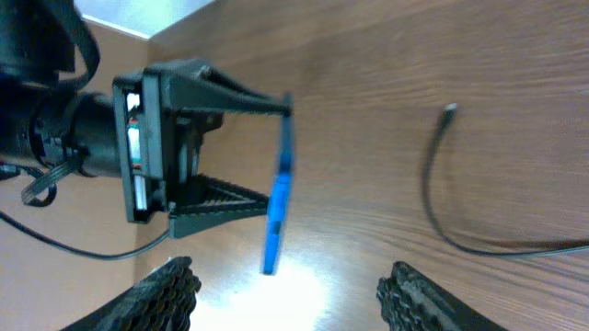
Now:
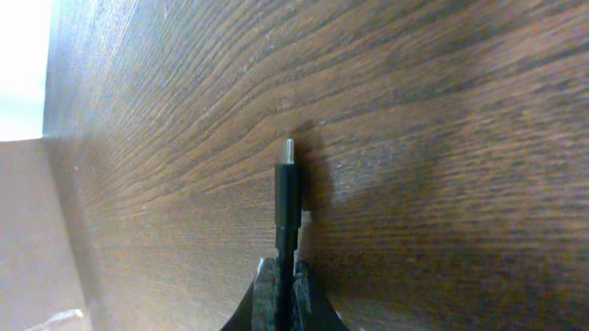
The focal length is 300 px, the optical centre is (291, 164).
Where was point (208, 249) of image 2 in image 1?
[373, 129]
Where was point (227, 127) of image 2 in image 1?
[414, 85]
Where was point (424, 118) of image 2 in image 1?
[488, 99]
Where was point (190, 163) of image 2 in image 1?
[380, 93]
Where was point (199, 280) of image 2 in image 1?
[357, 143]
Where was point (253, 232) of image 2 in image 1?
[409, 122]
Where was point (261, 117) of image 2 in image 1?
[433, 86]
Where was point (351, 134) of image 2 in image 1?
[466, 98]
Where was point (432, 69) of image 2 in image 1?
[494, 89]
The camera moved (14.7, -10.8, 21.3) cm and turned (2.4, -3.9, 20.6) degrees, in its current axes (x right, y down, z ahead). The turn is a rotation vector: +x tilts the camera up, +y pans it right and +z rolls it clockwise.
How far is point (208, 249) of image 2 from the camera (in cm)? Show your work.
Match in image 1: (373, 129)
Lens distortion: small
Corrected for the turn = (373, 129) rotated by (-2.4, 3.9, -20.6) degrees = (379, 110)
Disparity in x = 379 - 208 = 171 px
Pixels from centre = 379 - 291 = 88 px
Depth = (focal length * move right - pixels from centre * move ahead) / disparity = (300 * 14.7 - 88 * 21.3) / 171 = (4410 - 1874.4) / 171 = 2535.6 / 171 = 14.8 cm
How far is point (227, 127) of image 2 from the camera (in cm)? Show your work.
Match in image 1: (414, 85)
Lens distortion: small
Corrected for the turn = (414, 85) rotated by (-2.4, 3.9, -20.6) degrees = (402, 54)
Disparity in x = 402 - 227 = 175 px
Pixels from centre = 402 - 291 = 111 px
Depth = (focal length * move right - pixels from centre * move ahead) / disparity = (300 * 14.7 - 111 * 21.3) / 175 = (4410 - 2364.3) / 175 = 2045.7 / 175 = 11.7 cm
